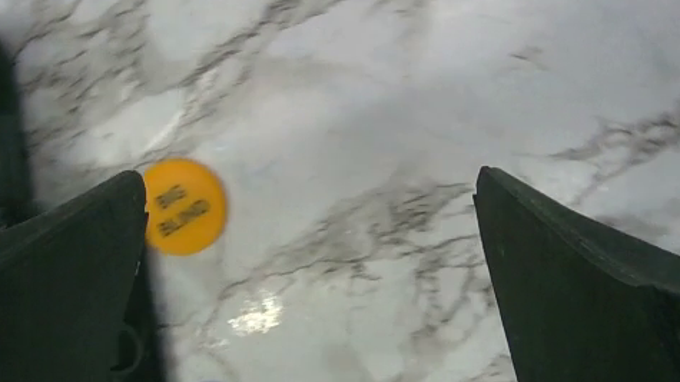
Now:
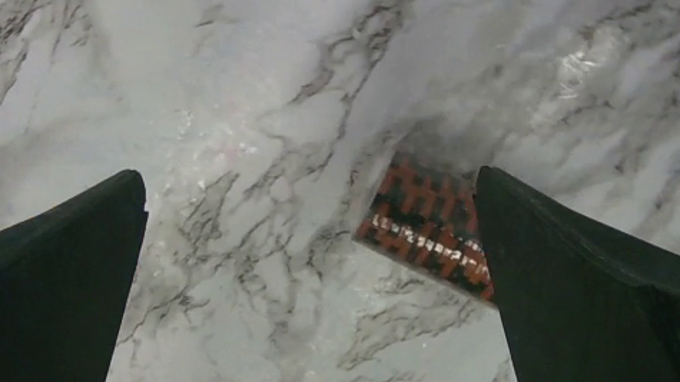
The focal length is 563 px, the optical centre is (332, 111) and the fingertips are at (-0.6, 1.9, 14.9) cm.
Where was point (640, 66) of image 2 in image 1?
out of view
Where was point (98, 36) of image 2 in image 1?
[421, 17]
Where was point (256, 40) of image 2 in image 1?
[552, 93]
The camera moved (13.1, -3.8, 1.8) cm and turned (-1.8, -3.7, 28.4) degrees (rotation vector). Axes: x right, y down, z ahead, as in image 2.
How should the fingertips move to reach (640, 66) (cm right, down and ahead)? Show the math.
In image 1: out of view, so can't triangulate
Depth: about 21.5 cm
Right of the camera = (x - centre x) * depth / focal length = (640 - 332) * 21.5 / 563 = 11.8 cm
Down from the camera = (y - centre y) * depth / focal length = (66 - 111) * 21.5 / 563 = -1.7 cm
Offset = (right, down, depth) - fingertips = (11.8, -1.7, 21.5) - (-0.6, 1.9, 14.9) = (12.4, -3.6, 6.6) cm
Would closing now pinch that exact spot? no
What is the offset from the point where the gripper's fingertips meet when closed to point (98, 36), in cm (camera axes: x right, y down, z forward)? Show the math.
In image 1: (421, 17)
Lens distortion: small
Without the rotation = (421, 17) rotated by (1.8, 3.7, -28.4) degrees = (397, -42)
Disparity in x = 397 - 98 = 299 px
Pixels from centre = 397 - 332 = 65 px
Depth = (focal length * move right - pixels from centre * move ahead) / disparity = (563 * 13.1 - 65 * 1.8) / 299 = (7375.3 - 117) / 299 = 7258.3 / 299 = 24.3 cm
Right of the camera = (x - centre x) * depth / focal length = (98 - 332) * 24.3 / 563 = -10.1 cm
Down from the camera = (y - centre y) * depth / focal length = (36 - 111) * 24.3 / 563 = -3.2 cm
Offset = (right, down, depth) - fingertips = (-10.1, -3.2, 24.3) - (-0.6, 1.9, 14.9) = (-9.5, -5.1, 9.4) cm
Would closing now pinch that exact spot? no
